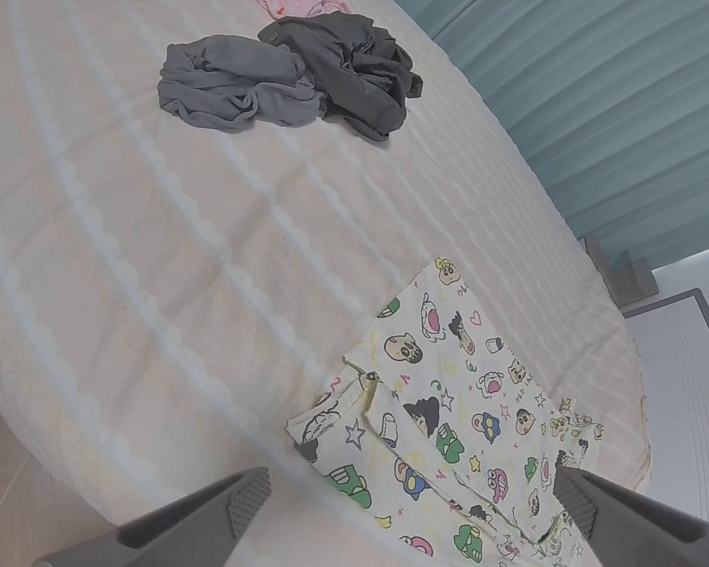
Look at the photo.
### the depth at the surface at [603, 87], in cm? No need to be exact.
roughly 95 cm

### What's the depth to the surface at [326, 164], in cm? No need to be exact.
roughly 38 cm

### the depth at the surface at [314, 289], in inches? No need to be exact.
roughly 12 in

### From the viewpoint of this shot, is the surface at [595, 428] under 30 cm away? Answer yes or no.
no

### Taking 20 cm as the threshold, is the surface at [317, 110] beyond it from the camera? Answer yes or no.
yes

